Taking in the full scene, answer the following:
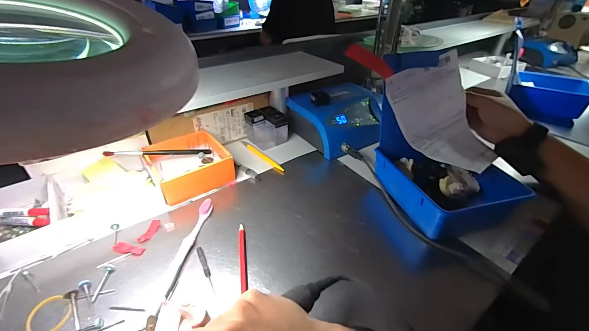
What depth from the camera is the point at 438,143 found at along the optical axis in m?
0.445

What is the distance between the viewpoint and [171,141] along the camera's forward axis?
51.1cm

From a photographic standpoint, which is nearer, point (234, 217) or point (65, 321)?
point (65, 321)

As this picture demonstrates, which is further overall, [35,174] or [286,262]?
[35,174]

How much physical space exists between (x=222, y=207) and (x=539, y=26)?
172.7cm

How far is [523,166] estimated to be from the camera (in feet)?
1.502

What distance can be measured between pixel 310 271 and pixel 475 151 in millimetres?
332

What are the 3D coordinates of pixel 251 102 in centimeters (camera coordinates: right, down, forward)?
(-9.0, -13.2, 58.4)

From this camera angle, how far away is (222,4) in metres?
1.755

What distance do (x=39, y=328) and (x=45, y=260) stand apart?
0.106 meters

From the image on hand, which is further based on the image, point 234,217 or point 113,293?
point 234,217

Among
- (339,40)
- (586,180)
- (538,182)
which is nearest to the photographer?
(586,180)

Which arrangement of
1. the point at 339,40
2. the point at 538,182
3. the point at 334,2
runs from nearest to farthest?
the point at 538,182 < the point at 339,40 < the point at 334,2

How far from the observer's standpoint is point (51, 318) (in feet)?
0.972

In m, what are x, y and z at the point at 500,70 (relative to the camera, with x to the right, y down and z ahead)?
(0.713, -0.327, 0.960)

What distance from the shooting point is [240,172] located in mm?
516

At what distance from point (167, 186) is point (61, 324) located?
196 millimetres

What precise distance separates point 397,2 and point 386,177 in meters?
0.453

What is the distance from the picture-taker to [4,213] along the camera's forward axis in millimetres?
388

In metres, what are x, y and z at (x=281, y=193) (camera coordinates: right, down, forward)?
(-0.021, 0.048, 0.469)

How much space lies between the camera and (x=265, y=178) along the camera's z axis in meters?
0.500

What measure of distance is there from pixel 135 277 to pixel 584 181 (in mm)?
644

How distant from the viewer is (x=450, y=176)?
442mm
